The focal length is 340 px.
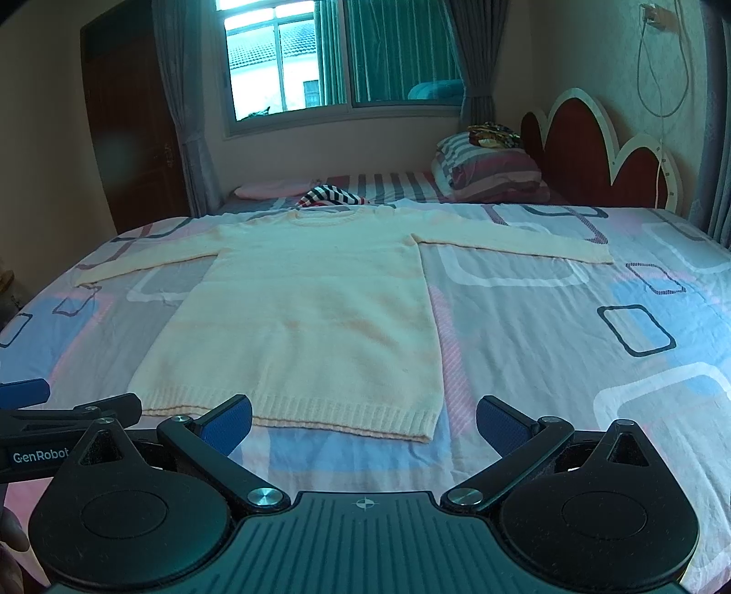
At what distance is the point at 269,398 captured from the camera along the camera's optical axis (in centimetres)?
32.0

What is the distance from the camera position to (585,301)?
42.7 centimetres

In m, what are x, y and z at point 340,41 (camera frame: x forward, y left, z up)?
(1.677, 0.170, 1.765)

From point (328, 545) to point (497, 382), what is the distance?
1.037ft

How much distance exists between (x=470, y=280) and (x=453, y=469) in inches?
11.90

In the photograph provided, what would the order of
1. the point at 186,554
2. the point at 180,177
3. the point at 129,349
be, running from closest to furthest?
1. the point at 186,554
2. the point at 129,349
3. the point at 180,177

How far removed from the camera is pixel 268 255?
0.589 metres

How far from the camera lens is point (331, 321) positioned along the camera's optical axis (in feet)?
1.373

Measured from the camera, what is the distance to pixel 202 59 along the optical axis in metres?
1.606

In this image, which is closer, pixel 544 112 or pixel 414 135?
pixel 544 112

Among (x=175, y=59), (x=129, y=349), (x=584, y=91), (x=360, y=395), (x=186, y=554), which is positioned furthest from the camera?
(x=175, y=59)

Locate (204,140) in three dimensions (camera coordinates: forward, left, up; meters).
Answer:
(1.932, 1.112, 1.200)

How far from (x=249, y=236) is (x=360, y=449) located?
0.545 m

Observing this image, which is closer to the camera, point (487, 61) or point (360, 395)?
point (360, 395)

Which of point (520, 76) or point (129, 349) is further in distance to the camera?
point (520, 76)

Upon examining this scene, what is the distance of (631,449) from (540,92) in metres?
2.346

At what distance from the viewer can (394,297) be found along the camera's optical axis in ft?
1.494

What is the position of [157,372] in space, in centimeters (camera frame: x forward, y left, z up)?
(35.0, 25.0, -6.9)

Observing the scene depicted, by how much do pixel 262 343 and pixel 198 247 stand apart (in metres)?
0.398

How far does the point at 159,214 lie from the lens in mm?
2228

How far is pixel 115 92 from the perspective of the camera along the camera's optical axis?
161.2 centimetres

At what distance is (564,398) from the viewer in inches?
11.72

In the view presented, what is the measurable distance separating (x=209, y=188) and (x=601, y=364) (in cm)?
239.0
